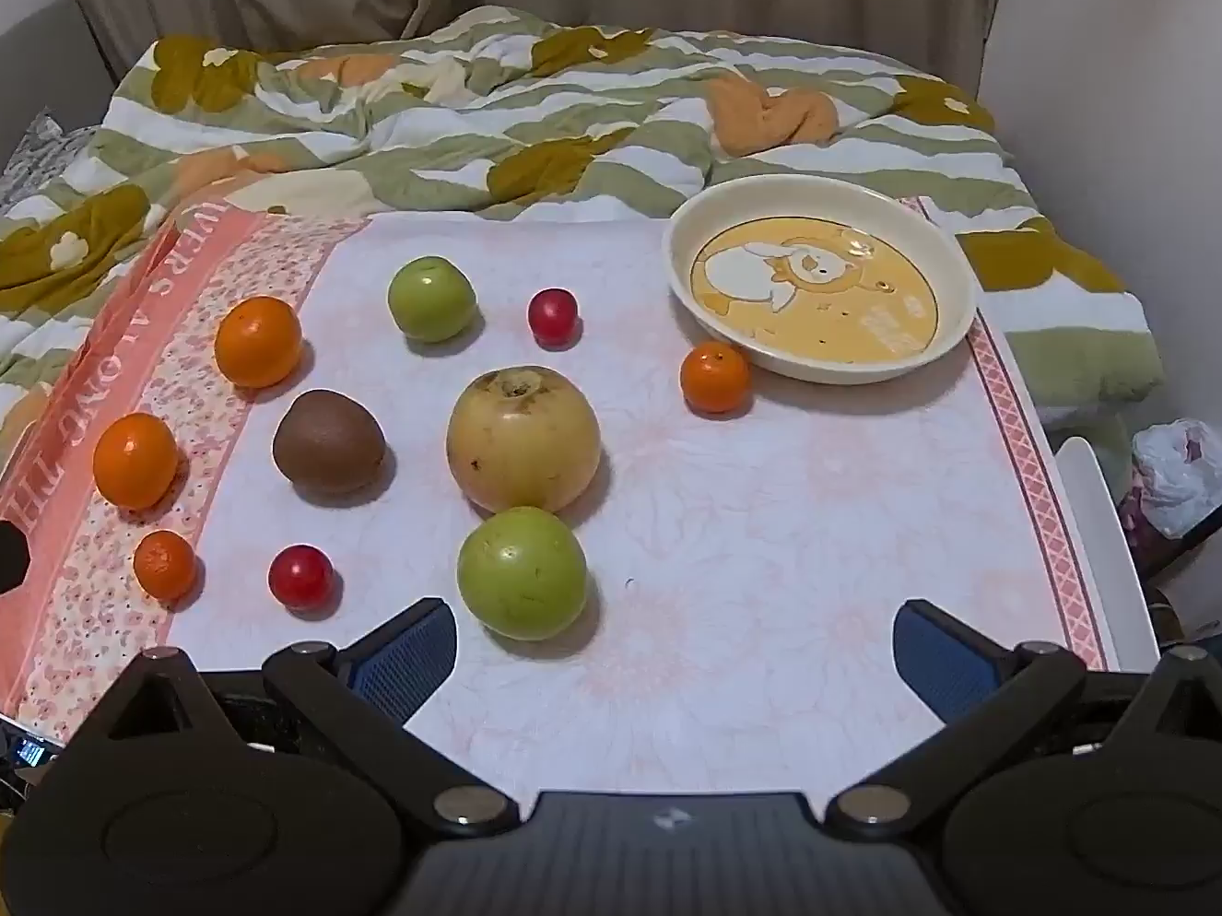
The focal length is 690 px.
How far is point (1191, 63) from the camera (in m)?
0.608
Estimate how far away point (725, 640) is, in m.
0.293
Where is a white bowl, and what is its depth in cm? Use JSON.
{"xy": [754, 197], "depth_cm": 46.8}
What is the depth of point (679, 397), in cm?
38.1
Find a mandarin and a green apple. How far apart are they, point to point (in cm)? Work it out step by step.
Mandarin: at (257, 339), depth ≈ 35.4 cm
Green apple: at (523, 568), depth ≈ 26.3 cm
Offset across the image ≈ 21.8 cm
Depth offset = 35.4 − 26.3 = 9.1 cm
Total distance = √(offset across the image² + depth offset²) = √(21.8² + 9.1²) = 23.6 cm
